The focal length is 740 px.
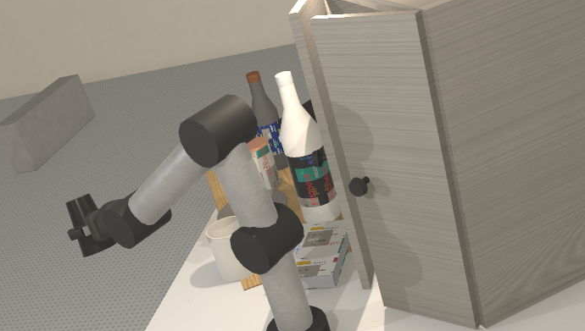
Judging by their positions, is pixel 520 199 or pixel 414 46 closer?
pixel 414 46

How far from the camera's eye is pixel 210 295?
1315mm

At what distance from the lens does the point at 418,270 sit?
1.054m

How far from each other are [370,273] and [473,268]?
0.244 metres

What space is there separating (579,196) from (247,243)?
18.41 inches

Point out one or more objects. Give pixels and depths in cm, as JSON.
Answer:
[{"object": "bottle", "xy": [299, 157], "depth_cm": 137.0}]

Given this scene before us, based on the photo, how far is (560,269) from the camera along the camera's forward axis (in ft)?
3.461

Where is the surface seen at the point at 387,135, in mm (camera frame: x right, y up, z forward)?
(124, 40, 965)

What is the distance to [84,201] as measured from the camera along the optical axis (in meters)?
1.381

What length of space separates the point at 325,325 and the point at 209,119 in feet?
1.196

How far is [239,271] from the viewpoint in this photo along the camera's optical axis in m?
1.321

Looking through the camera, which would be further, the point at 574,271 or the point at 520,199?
the point at 574,271

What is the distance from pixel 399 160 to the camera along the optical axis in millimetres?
972

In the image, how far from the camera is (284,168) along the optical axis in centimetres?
170.5

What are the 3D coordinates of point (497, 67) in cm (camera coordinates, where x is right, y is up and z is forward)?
(25.3, 12.1, 90.6)

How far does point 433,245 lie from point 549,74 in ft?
0.897

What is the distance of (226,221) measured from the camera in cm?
135.9
